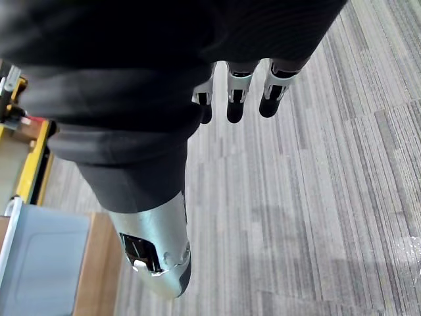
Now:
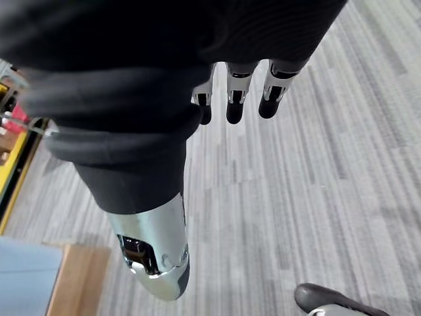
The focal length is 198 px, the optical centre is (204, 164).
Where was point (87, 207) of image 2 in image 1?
hidden
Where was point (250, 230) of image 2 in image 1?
[232, 195]
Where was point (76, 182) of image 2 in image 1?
hidden
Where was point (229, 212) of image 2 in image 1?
[217, 182]
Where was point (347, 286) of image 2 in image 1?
[298, 233]
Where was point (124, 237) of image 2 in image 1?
on the gripper
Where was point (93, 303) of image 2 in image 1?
[117, 257]
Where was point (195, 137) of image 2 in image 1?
hidden
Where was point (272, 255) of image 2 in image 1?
[246, 213]
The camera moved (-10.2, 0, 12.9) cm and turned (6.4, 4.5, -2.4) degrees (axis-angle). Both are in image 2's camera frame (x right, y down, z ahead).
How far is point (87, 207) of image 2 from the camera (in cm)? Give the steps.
Match in image 1: hidden, so can't triangulate
Estimated depth ≈ 131.5 cm
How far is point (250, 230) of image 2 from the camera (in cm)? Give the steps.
Match in image 1: (232, 195)
Lens distortion: small
Without the rotation = (232, 195) rotated by (-6.4, -4.5, 2.4) degrees = (215, 219)
Shift in x = 215 - 250 = -35 px
Pixels from centre = 215 - 204 = 11 px
Depth = (focal length * move right - pixels from centre * move ahead) / shift = (198 * (-10.2) - 11 * 12.9) / (-35) = (-2019.6 - 141.9) / (-35) = -2161.5 / (-35) = 61.8 cm
